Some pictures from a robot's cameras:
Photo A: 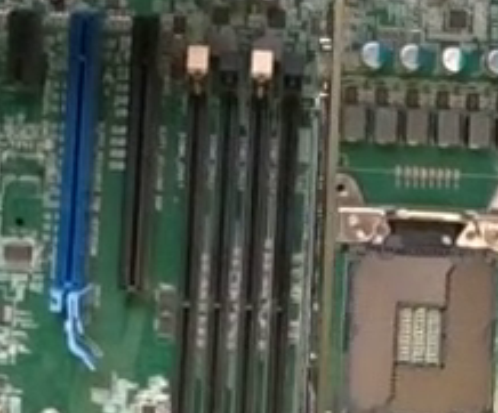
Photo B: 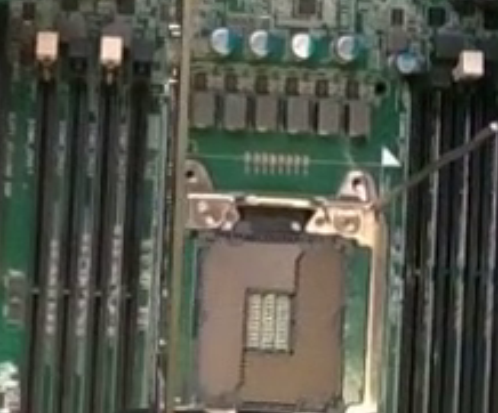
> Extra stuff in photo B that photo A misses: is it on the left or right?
right
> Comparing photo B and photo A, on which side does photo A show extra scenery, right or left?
left
